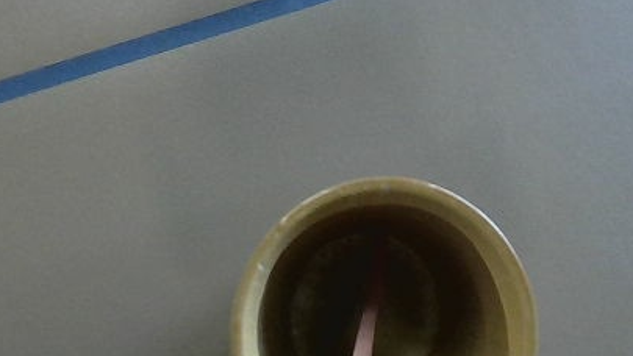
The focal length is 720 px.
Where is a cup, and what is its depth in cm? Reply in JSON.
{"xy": [444, 302], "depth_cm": 29.3}
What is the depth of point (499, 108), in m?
0.331
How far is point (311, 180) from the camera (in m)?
0.323
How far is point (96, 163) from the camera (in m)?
0.320
